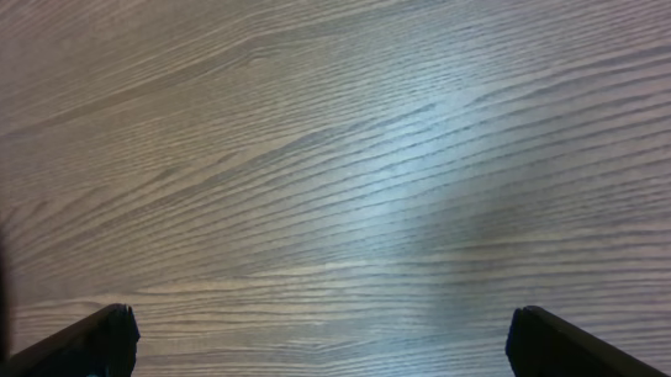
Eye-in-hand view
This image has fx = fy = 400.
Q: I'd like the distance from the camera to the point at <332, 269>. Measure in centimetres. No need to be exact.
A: Approx. 36 centimetres.
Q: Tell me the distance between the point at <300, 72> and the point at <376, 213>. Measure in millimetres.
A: Approx. 146 millimetres.
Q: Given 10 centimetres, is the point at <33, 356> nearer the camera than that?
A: Yes.
